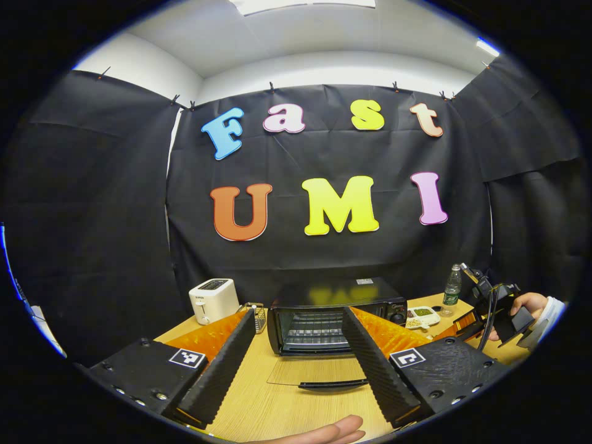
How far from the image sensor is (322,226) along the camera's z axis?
2.691ft

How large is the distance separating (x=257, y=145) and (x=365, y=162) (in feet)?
1.694

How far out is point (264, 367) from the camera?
353 mm

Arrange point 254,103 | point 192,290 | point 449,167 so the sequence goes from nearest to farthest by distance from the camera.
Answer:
point 192,290
point 449,167
point 254,103

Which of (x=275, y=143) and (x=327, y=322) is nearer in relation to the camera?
(x=327, y=322)

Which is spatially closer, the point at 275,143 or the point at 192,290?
the point at 192,290

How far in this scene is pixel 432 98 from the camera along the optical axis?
2.478 feet

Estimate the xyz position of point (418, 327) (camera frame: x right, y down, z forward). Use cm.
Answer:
(36.6, 36.0, 42.6)

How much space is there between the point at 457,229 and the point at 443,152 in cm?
45.3

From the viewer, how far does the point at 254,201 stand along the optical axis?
0.851m

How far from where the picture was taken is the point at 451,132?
28.86 inches

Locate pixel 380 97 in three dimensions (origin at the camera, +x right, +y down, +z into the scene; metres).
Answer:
(0.465, -0.801, 0.826)

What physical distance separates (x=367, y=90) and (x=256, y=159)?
31.42 inches

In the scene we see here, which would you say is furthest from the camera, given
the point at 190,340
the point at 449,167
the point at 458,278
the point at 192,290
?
the point at 449,167

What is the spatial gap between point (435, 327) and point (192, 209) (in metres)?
1.128

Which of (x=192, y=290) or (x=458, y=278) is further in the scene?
(x=192, y=290)

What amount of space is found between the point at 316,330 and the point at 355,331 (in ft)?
1.539

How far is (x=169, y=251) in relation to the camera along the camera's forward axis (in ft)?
2.690

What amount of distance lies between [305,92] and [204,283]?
116.2 centimetres

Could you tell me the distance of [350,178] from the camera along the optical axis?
0.826m

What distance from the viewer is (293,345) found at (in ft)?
1.358

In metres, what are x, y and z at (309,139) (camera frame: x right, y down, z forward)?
(0.060, -0.446, 0.856)

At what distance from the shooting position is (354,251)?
2.595ft
